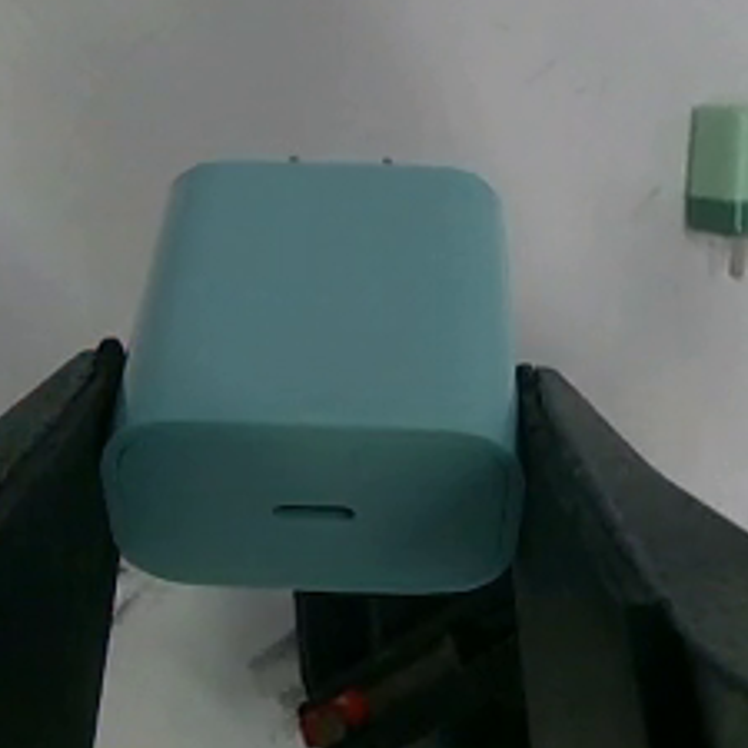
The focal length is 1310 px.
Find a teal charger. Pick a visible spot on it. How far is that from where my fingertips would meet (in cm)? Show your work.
Where the fingertips would meet: pixel (325, 389), depth ~ 14.9 cm
Teal charger: pixel (310, 440), depth ~ 12.3 cm
Ahead = object depth - fingertip depth = 12.3 - 14.9 = -2.6 cm
Right of the fingertips ~ 0.0 cm
Down from the fingertips ~ 0.2 cm
Straight-line distance = sqrt(ahead**2 + right**2 + down**2) = sqrt((-2.6)**2 + 0.0**2 + 0.2**2) = 2.6 cm
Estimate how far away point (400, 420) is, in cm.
12.2
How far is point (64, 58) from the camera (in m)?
0.363
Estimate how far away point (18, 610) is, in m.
0.097
